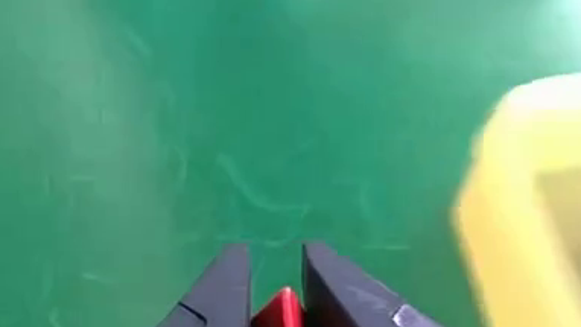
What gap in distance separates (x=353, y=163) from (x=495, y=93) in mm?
88

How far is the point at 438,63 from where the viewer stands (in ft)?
0.926

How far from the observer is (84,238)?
0.743 feet

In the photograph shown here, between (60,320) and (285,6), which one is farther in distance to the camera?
(285,6)

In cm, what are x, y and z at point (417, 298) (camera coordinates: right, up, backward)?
(5.5, -6.0, -22.1)

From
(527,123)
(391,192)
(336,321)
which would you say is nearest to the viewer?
(336,321)

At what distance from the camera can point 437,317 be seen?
21.7 centimetres

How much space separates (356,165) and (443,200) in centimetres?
4.4

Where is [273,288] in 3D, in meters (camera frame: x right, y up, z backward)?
(-0.008, -0.056, -0.218)

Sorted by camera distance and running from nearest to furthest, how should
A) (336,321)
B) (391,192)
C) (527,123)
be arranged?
(336,321) → (527,123) → (391,192)

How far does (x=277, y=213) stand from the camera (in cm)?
23.7

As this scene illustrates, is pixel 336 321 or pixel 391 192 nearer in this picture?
pixel 336 321

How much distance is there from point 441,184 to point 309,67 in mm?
94

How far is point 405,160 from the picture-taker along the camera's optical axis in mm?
255

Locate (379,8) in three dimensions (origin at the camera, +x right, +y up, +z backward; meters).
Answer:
(0.051, 0.091, -0.298)

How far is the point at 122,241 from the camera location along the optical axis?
227 mm

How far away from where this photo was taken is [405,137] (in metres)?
0.261

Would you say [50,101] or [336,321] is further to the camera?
[50,101]

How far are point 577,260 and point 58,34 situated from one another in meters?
0.291

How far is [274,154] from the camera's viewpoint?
251 mm

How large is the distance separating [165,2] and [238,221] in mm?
146

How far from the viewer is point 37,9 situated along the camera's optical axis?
0.926 ft

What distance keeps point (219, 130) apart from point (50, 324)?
0.405 feet
